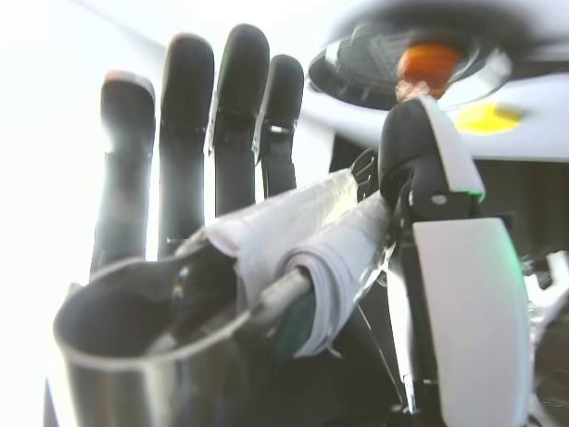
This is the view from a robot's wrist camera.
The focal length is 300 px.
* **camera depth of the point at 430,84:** 20.1 cm
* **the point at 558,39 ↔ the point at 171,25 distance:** 28.3 cm
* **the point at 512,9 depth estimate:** 16.1 cm
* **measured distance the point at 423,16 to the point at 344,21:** 5.2 cm
